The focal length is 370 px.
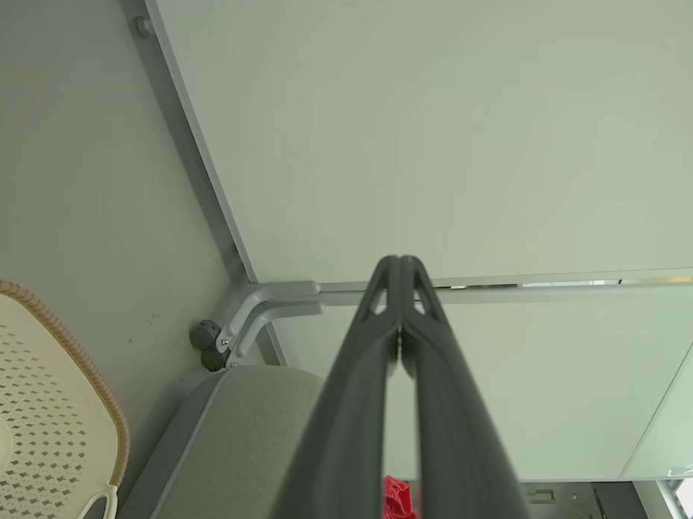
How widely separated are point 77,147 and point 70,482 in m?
0.454

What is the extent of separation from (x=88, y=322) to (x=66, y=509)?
26.2 centimetres

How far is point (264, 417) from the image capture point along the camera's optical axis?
64.9cm

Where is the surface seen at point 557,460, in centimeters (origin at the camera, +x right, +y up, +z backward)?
(78.3, -75.2, -128.8)

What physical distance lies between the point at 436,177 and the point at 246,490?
0.622m

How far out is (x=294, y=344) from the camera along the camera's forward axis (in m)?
1.077

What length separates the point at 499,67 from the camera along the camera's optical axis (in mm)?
585

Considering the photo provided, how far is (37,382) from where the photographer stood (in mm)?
431

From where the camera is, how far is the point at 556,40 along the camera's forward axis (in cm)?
54.4

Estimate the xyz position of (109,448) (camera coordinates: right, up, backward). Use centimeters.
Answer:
(-27.7, -22.2, -45.8)

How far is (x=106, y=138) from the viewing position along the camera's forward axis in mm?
627

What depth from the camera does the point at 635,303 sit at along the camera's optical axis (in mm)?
828

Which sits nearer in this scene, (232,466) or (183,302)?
(232,466)

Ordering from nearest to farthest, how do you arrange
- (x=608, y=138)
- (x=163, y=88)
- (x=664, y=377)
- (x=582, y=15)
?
1. (x=582, y=15)
2. (x=608, y=138)
3. (x=163, y=88)
4. (x=664, y=377)

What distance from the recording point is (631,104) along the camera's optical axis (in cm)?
57.6

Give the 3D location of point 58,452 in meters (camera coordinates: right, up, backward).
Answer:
(-0.340, -0.229, -0.460)

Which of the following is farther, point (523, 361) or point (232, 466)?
point (523, 361)

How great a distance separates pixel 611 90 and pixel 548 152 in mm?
142

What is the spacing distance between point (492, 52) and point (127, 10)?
2.111ft

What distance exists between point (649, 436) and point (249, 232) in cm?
142.9

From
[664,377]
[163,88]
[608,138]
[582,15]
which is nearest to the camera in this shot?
[582,15]

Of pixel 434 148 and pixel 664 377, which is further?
pixel 664 377

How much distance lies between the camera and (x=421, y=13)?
559 mm
